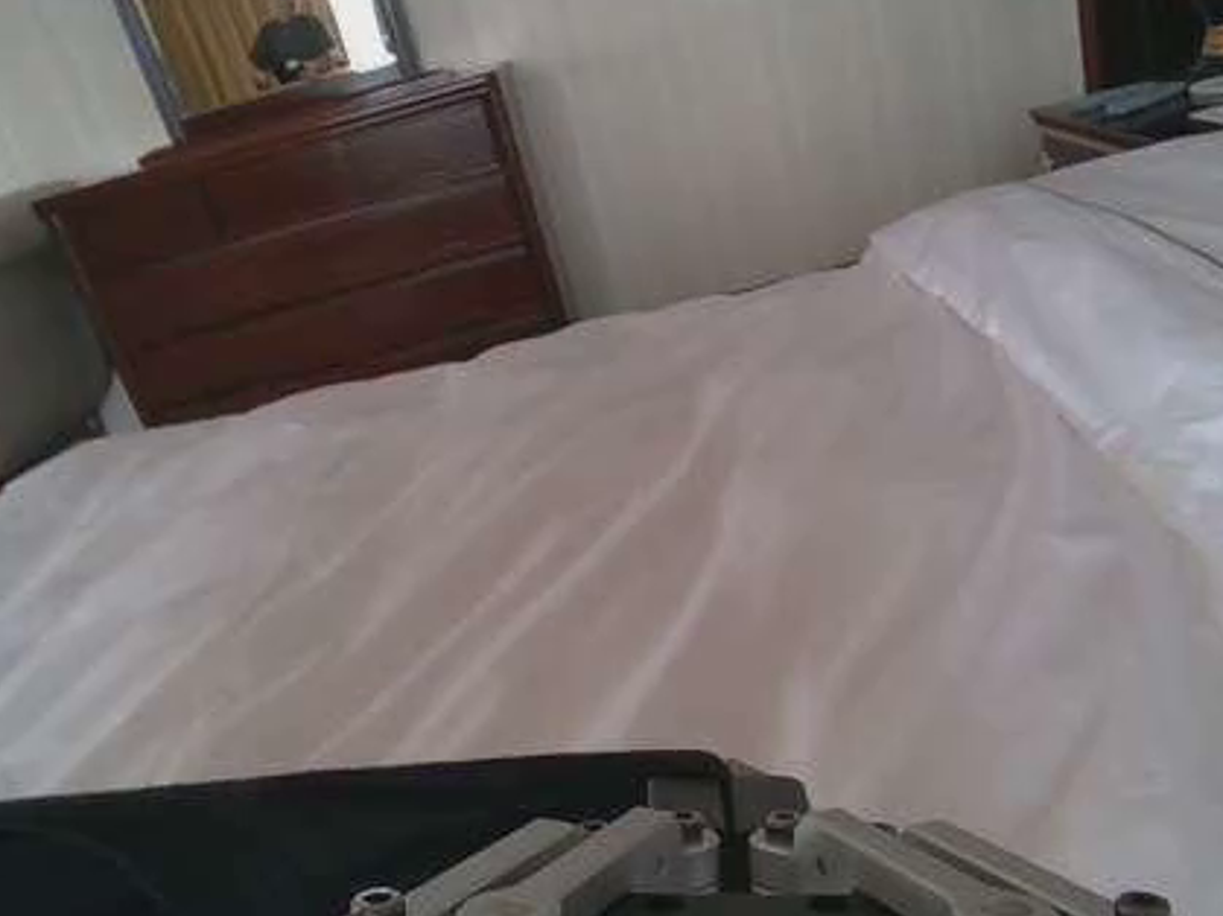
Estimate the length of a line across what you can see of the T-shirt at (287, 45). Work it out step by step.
Physical size ≈ 19.6 cm
Edges: (261, 68), (317, 21)
Size in the image = √((317 - 261)² + (68 - 21)²) = 73 px
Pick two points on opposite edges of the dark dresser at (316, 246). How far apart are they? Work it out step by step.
Physical size ≈ 112.6 cm
Edges: (92, 307), (526, 189)
Size in the image = √((526 - 92)² + (307 - 189)²) = 450 px
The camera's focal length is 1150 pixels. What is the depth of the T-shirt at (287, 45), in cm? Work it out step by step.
Depth = focal length · physical size / size in the image = 1150 · 19.6 / 73 = 308.8 cm
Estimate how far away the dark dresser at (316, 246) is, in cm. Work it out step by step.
Depth = focal length · physical size / size in the image = 1150 · 112.6 / 450 = 287.8 cm
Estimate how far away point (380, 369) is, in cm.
293.7
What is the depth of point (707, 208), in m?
3.29
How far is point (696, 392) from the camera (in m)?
1.10
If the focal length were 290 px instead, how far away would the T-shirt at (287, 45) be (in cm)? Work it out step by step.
Depth = focal length · physical size / size in the image = 290 · 19.6 / 73 = 77.9 cm
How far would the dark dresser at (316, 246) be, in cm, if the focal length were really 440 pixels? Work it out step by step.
Depth = focal length · physical size / size in the image = 440 · 112.6 / 450 = 110.1 cm
